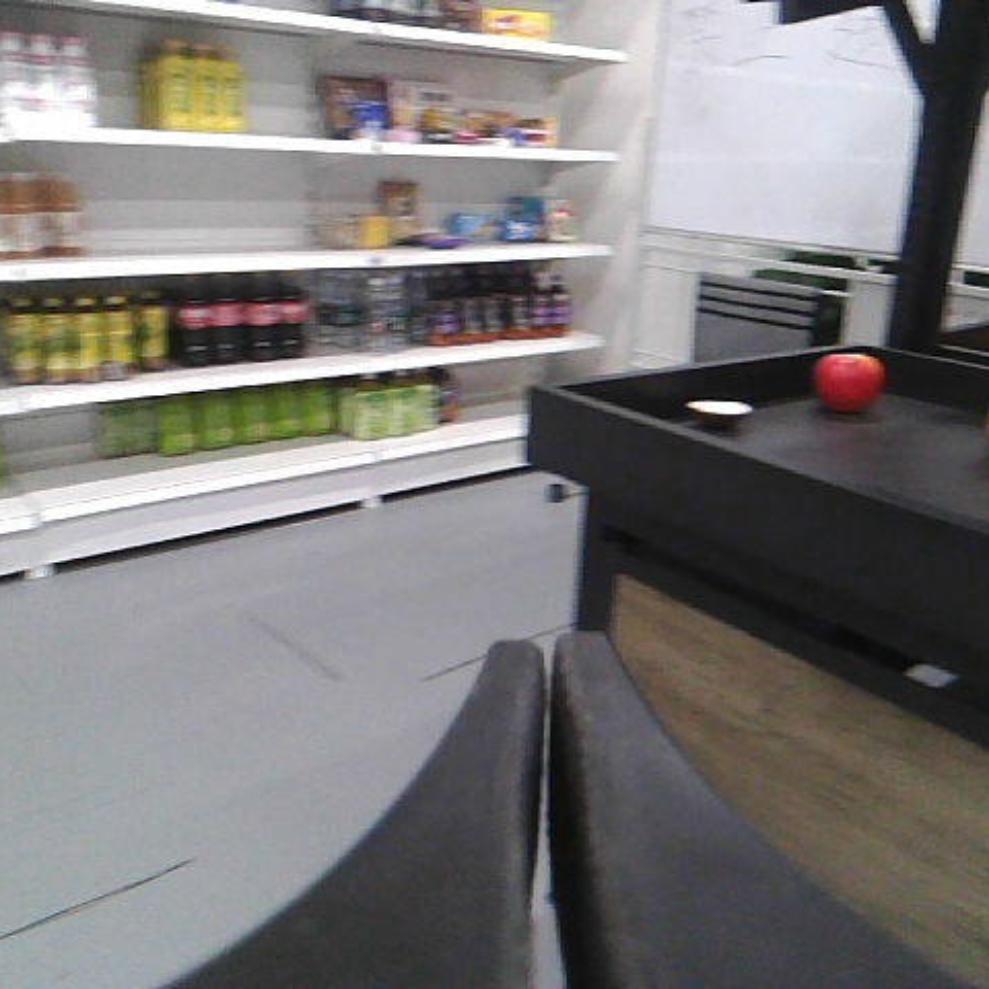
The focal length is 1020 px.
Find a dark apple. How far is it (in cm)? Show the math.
Position in the image: (849, 380)
Opposite edges: (814, 382), (884, 382)
Span in pixels = 884 - 814 = 70 px
Physical span ≈ 9.8 cm
Distance = focal length × physical span / span in pixels = 1020 × 9.8 / 70 = 142.8 cm
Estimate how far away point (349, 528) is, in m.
2.792
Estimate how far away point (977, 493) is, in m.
1.134
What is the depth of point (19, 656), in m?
2.037
